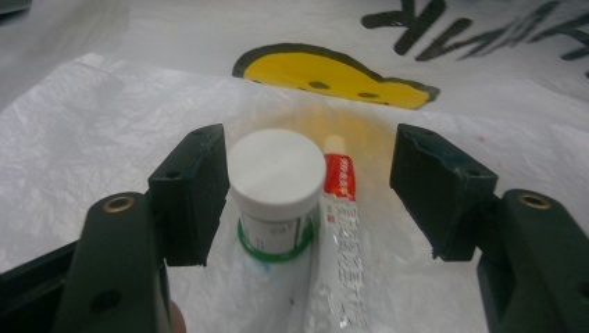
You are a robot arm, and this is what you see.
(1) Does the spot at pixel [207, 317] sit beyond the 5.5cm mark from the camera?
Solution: Yes.
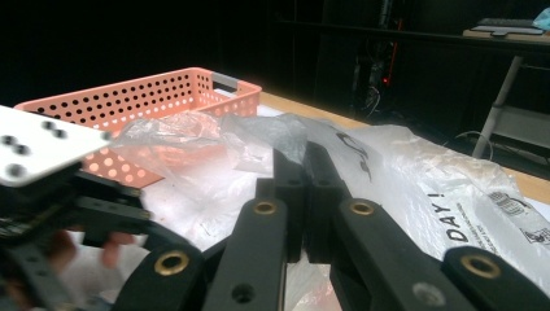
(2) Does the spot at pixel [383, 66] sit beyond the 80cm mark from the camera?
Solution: Yes.
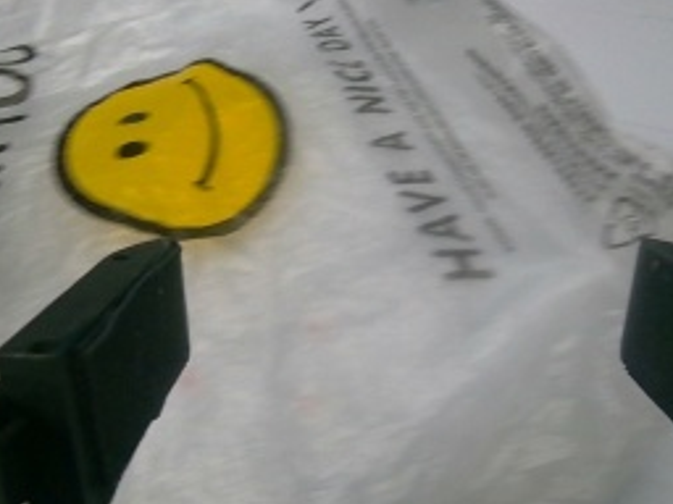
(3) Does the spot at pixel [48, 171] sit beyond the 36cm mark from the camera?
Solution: No.
